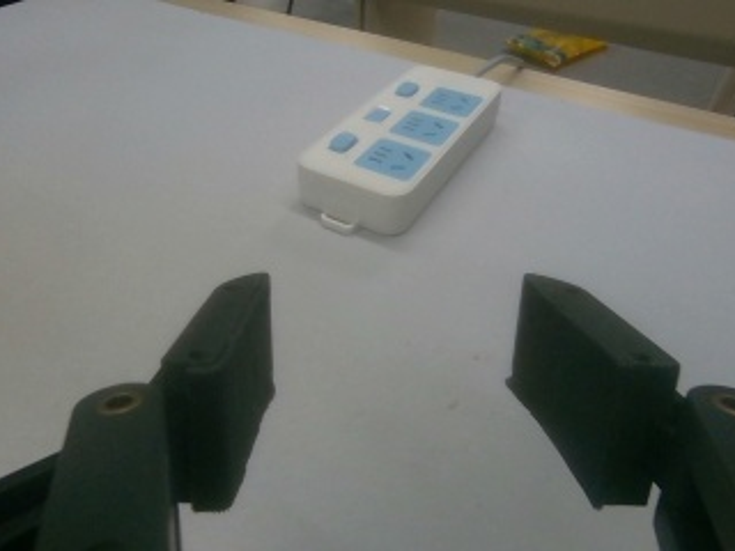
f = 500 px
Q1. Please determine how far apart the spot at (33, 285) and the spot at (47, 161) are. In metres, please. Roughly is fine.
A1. approx. 0.12 m

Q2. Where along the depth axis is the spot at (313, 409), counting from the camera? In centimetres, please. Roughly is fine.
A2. approx. 20 cm

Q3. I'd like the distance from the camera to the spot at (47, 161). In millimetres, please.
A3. approx. 321 mm

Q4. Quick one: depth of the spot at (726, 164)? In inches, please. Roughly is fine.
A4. approx. 14 in

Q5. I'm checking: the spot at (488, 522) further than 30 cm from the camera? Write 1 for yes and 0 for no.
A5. 0

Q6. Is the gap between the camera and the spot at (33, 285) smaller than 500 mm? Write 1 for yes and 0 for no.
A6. 1

